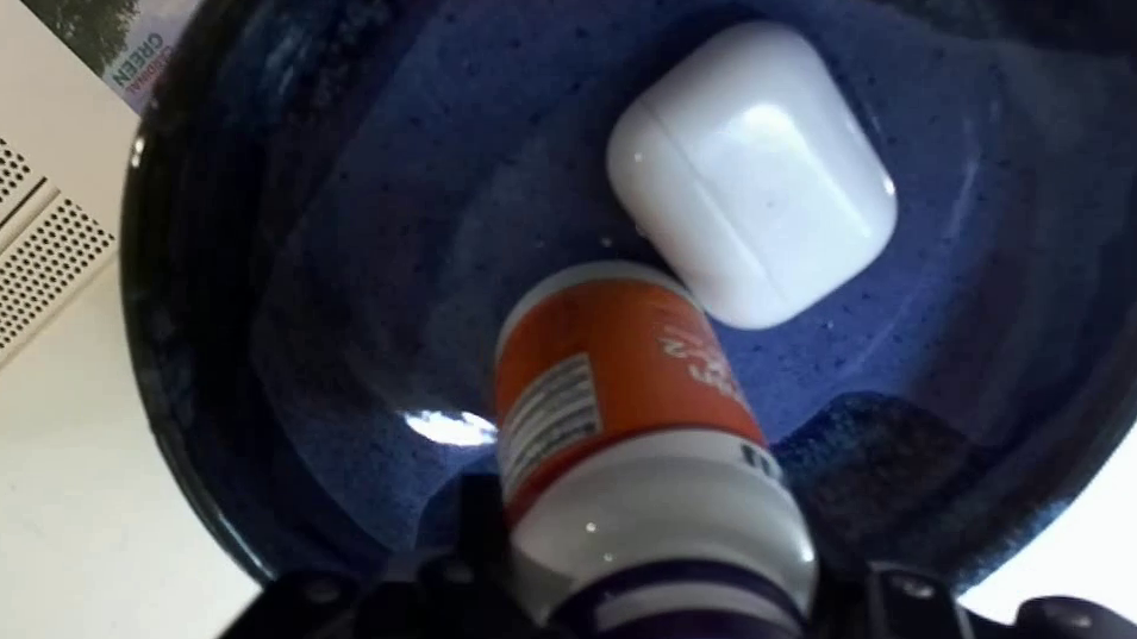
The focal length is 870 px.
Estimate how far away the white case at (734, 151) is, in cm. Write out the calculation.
Actual span: about 5.9 cm
Edges: (676, 65), (831, 292)
Span in pixels = sqrt((831 - 676)^2 + (292 - 65)^2) = 275 px
Depth = focal length * actual span / span in pixels = 870 * 5.9 / 275 = 18.7 cm
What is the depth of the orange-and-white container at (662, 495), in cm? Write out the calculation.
Actual span: about 4.8 cm
Edges: (504, 505), (785, 485)
Span in pixels = sqrt((785 - 504)^2 + (505 - 485)^2) = 282 px
Depth = focal length * actual span / span in pixels = 870 * 4.8 / 282 = 14.8 cm
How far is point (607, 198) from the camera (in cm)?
19.0
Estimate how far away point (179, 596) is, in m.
0.276
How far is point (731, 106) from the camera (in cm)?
16.5
